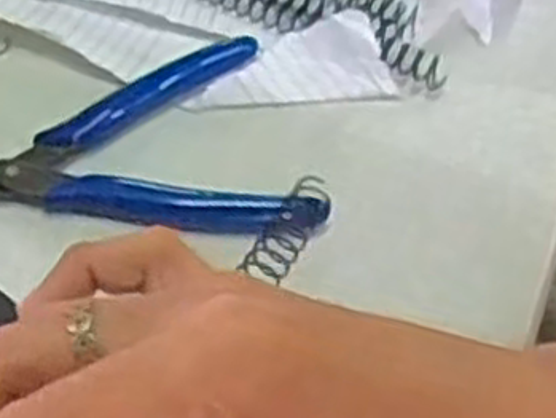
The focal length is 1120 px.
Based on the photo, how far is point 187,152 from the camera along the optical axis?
1.329ft

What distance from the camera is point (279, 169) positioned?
40.2 cm

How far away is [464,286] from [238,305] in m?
0.19

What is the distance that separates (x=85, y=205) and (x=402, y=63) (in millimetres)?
137

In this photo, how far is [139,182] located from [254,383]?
0.617 ft

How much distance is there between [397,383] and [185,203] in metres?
0.18

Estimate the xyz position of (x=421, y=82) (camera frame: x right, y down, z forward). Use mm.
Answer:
(54, -49, 436)

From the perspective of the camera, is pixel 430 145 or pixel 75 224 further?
pixel 430 145

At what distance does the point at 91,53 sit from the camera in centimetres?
42.7

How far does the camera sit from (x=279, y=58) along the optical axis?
434 millimetres

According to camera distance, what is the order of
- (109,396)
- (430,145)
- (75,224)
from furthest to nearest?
(430,145) → (75,224) → (109,396)

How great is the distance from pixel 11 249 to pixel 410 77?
0.17 metres

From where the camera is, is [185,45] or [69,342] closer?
[69,342]

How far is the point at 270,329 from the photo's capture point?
8.31 inches

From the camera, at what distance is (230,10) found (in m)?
0.45

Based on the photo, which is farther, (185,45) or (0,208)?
(185,45)

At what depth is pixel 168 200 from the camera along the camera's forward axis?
386 mm

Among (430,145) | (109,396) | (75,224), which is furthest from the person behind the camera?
(430,145)

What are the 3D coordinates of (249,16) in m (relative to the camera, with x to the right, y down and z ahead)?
(-0.012, -0.078, 0.452)

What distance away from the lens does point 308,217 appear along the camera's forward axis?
38.7 centimetres

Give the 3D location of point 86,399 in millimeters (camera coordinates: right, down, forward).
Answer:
(-35, 35, 206)

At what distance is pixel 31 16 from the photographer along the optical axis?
0.44 metres

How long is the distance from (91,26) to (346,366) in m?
0.26
